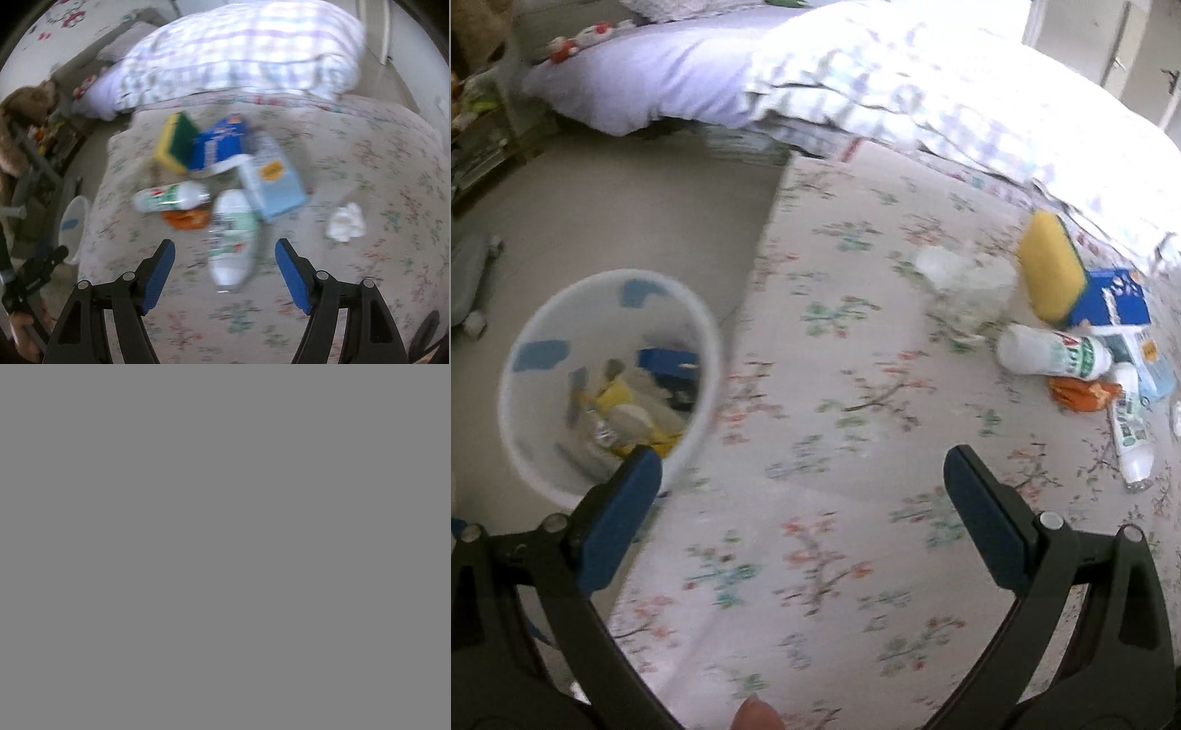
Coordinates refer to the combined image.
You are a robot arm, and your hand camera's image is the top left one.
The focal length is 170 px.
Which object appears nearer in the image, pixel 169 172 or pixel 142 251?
pixel 142 251

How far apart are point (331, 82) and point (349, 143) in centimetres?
9.8

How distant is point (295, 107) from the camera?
0.256 m

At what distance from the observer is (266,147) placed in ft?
0.642

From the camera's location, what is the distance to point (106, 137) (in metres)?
1.068

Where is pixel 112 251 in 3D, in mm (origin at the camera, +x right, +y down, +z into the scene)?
(-193, 93, 239)

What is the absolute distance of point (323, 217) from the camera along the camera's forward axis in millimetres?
178

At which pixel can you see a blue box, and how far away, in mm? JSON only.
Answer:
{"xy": [219, 146], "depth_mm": 198}

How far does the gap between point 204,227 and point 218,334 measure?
13.7 centimetres

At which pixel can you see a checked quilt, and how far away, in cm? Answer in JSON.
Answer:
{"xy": [239, 50], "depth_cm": 20.6}

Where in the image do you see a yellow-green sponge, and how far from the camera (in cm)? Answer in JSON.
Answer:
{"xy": [175, 142], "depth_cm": 21.7}

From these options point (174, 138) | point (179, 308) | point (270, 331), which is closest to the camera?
point (270, 331)

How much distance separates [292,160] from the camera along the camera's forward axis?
22.0 cm

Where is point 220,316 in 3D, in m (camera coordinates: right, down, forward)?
(-0.006, 0.137, 0.165)

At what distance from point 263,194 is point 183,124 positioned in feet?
0.504

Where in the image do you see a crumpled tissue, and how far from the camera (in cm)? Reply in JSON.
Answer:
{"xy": [346, 222], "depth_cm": 15.2}

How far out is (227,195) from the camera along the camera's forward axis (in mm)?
196

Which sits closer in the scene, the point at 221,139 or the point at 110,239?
the point at 221,139

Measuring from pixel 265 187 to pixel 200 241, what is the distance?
0.104 meters

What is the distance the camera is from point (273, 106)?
270mm

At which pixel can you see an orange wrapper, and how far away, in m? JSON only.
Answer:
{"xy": [187, 220], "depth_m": 0.210}

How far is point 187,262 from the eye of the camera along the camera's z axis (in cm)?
20.2

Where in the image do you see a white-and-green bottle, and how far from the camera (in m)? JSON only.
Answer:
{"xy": [233, 238], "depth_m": 0.181}
